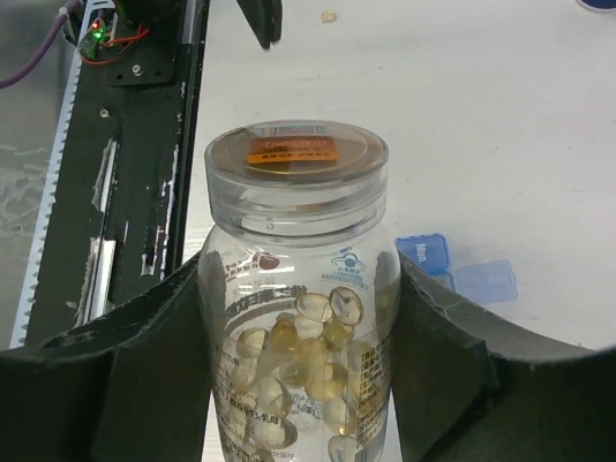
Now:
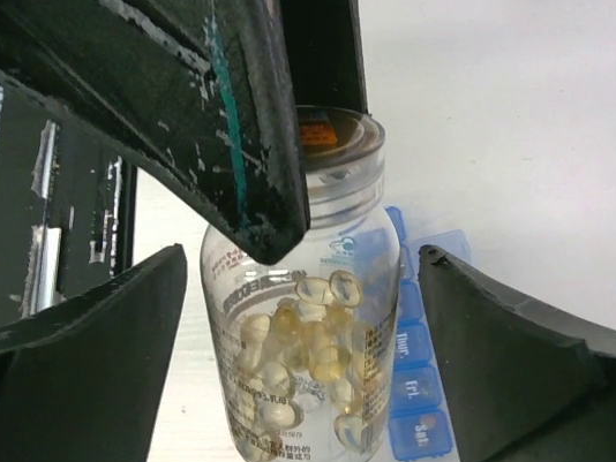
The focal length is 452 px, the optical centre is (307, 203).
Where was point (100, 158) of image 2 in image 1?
[156, 176]
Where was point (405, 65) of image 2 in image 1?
[452, 94]
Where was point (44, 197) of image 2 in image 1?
[102, 211]
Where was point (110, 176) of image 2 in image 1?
[163, 194]
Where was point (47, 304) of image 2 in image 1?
[101, 311]
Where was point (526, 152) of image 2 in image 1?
[576, 184]
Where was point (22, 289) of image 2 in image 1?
[78, 297]
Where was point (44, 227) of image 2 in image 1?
[101, 239]
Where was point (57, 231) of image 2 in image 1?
[112, 243]
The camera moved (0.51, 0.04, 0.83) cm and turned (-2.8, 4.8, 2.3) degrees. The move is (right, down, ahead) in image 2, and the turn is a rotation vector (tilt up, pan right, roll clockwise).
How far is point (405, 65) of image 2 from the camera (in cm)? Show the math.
Same point in image 1: (452, 94)
Lens distortion: small
Without the rotation = (452, 94) rotated by (2.8, -4.8, -2.3) degrees = (408, 68)
Disparity in x = 408 - 405 = 3 px, too small to triangulate
Estimated depth ≈ 39.5 cm
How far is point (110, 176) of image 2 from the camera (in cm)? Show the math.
Same point in image 1: (163, 194)
Lens distortion: small
Without the rotation = (163, 194) rotated by (2.8, -4.8, -2.3) degrees = (119, 178)
Disparity in x = 119 - 110 = 9 px, too small to triangulate
Estimated depth ≈ 37.8 cm
